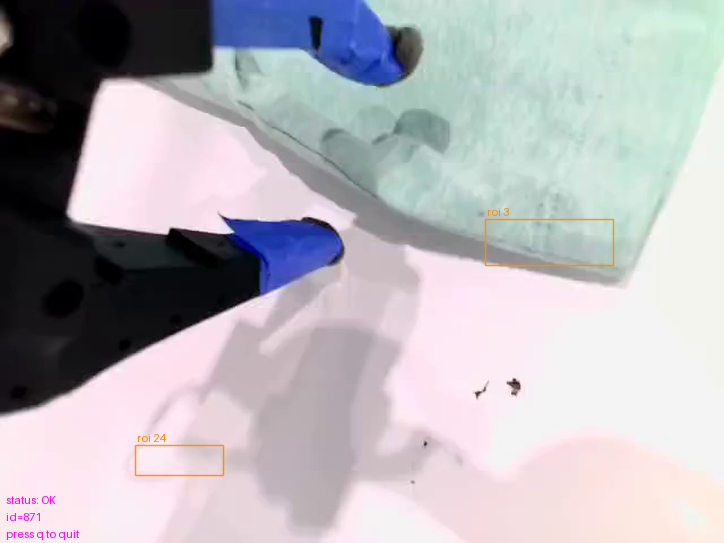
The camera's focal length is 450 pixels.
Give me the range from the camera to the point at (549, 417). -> Depth: 7.4 cm.
